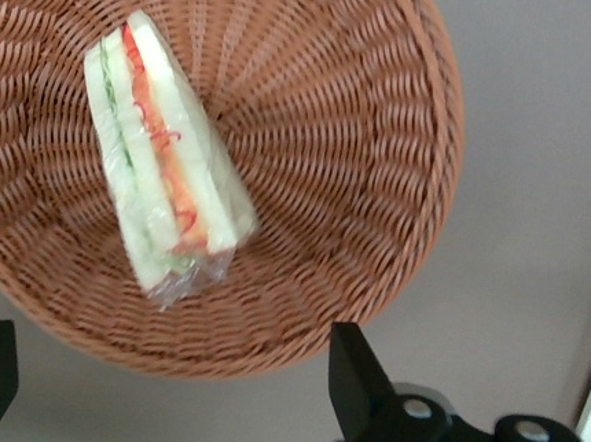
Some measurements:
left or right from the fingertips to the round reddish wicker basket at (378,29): Right
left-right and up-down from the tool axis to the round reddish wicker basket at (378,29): Right 4.1 in and up 4.0 in
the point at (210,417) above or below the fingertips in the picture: Below
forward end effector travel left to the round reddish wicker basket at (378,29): 5.9 in
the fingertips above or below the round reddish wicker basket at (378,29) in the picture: Below
